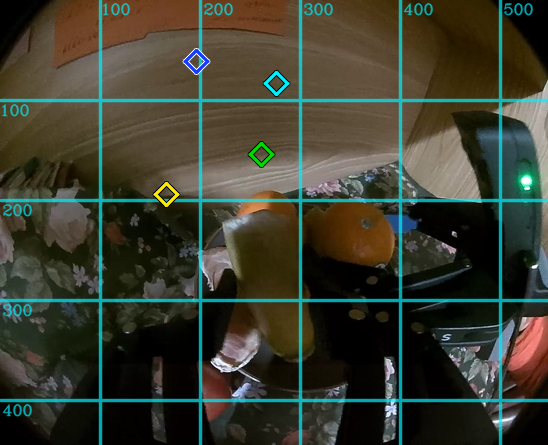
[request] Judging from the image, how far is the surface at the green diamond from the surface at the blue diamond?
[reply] 0.129 m.
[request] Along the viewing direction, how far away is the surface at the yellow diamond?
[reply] 0.206 m.
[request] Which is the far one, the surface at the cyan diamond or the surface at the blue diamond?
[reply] The surface at the cyan diamond.
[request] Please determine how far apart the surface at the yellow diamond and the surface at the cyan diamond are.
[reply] 0.162 m.
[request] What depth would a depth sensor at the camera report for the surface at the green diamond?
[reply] 0.232 m.
